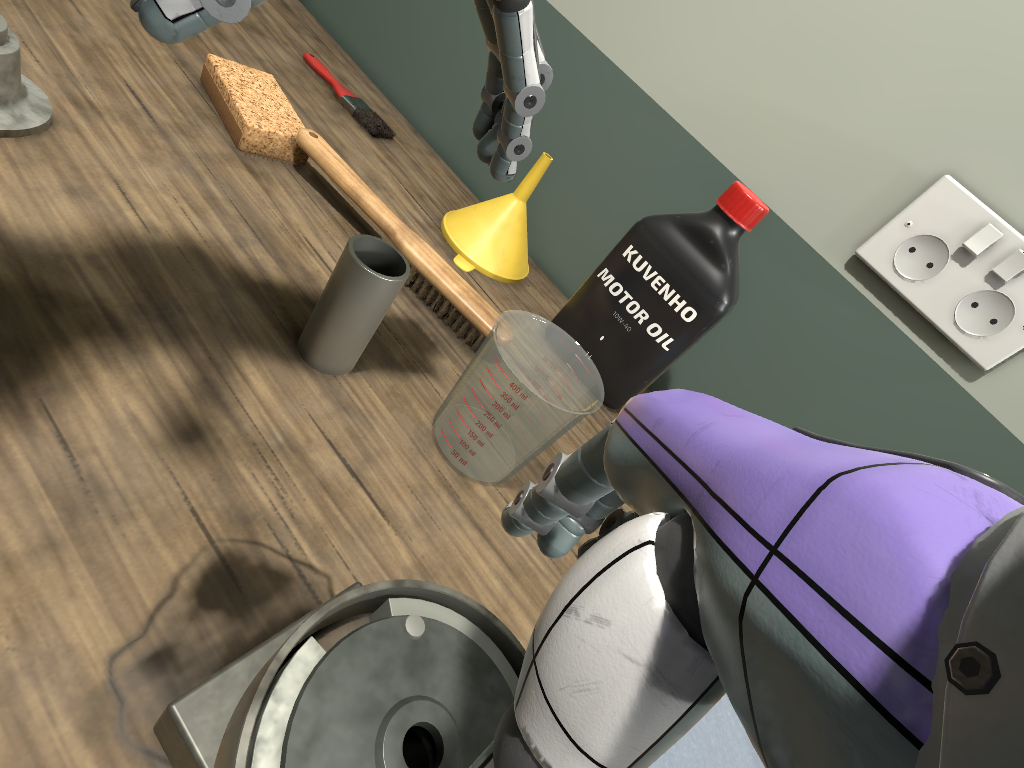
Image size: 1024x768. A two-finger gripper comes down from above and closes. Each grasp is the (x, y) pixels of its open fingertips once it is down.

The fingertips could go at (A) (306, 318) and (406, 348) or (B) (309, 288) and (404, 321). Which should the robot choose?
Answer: B

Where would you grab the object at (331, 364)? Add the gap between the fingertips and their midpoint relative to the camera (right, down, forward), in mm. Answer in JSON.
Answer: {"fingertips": [[314, 267], [403, 317]], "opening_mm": 62, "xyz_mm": [-97, -58, 351]}

